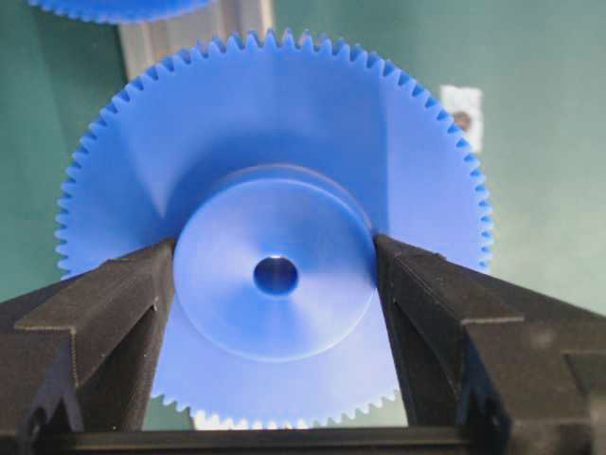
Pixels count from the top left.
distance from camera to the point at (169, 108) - 15.8 centimeters
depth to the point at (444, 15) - 26.1 centimeters
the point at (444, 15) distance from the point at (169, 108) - 15.4 centimeters
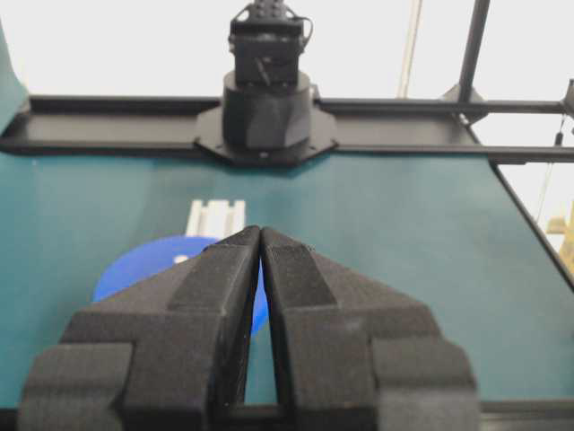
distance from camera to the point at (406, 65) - 114.6 centimeters
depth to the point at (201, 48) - 111.0 centimeters
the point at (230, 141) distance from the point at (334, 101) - 25.8 centimeters
